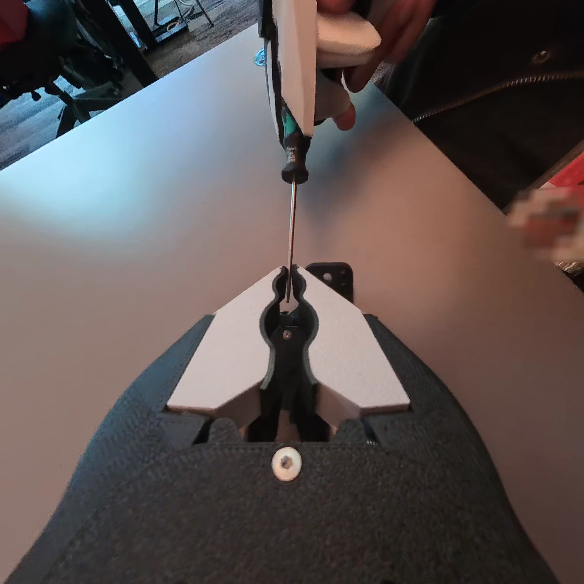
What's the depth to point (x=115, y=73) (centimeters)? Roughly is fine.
approx. 171 cm
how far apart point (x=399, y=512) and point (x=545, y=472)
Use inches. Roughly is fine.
approx. 6 in
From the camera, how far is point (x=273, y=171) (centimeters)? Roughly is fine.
approx. 23 cm
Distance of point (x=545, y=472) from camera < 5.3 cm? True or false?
false
